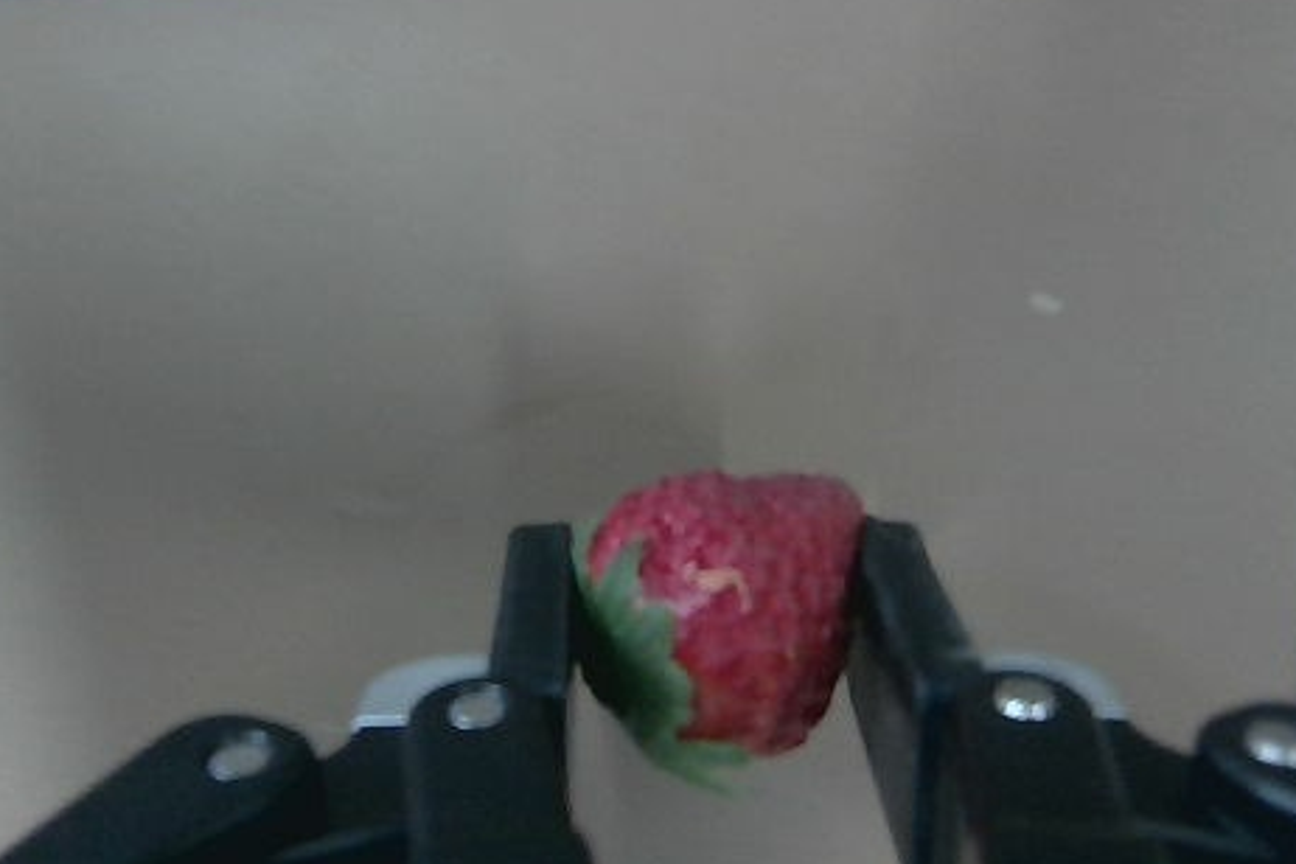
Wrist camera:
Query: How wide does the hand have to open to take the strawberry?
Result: 1.1 inches
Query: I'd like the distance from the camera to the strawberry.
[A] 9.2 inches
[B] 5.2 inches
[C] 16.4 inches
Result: [B] 5.2 inches
